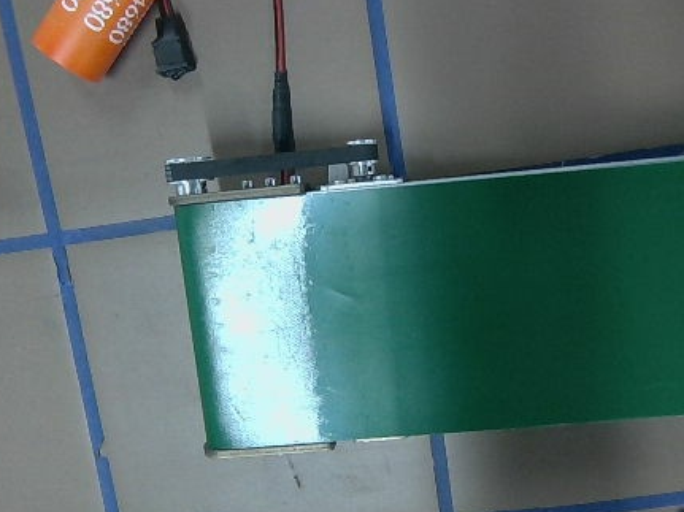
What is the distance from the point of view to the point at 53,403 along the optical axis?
539 millimetres

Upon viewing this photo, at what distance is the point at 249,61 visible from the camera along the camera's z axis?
1.602 ft

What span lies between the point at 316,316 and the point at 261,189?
0.08m

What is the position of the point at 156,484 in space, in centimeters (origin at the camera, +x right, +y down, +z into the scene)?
(-13.4, 16.6, 54.0)

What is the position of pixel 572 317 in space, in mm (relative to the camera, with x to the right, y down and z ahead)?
(132, 36, 415)

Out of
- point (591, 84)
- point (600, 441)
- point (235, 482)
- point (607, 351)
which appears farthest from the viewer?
point (235, 482)

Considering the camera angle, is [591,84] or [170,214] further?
[170,214]

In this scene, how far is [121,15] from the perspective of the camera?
0.46 m

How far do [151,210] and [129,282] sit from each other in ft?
0.18

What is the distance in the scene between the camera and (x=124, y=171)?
20.04 inches

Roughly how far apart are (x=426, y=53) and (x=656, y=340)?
22.8 centimetres

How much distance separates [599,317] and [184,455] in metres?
0.31

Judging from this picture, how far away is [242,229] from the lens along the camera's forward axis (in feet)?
1.41

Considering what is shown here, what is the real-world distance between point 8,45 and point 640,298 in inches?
17.12

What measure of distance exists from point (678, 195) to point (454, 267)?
130mm

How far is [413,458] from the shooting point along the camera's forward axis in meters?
0.52

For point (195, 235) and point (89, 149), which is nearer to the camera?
point (195, 235)

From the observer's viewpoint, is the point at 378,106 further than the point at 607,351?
Yes

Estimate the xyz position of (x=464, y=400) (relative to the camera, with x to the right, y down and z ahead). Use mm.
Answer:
(72, 85, 427)

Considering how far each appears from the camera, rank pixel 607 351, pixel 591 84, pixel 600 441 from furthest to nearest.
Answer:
pixel 600 441 > pixel 591 84 > pixel 607 351

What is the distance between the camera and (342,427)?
43.8 centimetres

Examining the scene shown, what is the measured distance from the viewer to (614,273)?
1.341ft

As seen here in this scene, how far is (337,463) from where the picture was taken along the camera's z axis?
52.2cm
